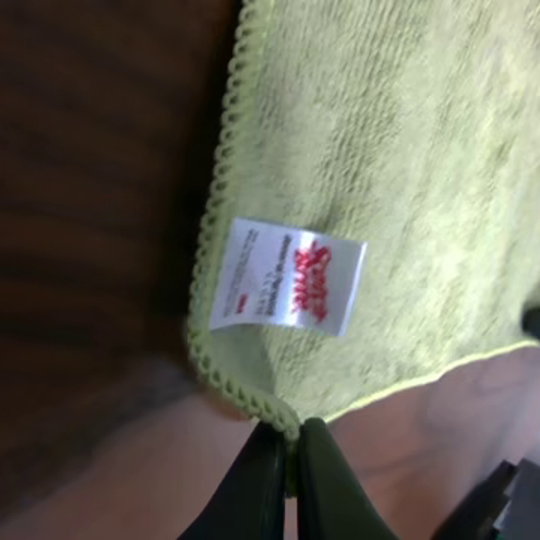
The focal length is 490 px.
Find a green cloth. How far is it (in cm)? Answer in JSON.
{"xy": [422, 110], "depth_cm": 12.5}
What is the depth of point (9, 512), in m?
0.077
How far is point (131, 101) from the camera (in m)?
0.068
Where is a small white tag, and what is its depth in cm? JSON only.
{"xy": [288, 278], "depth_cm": 10.1}
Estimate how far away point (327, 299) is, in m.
0.113
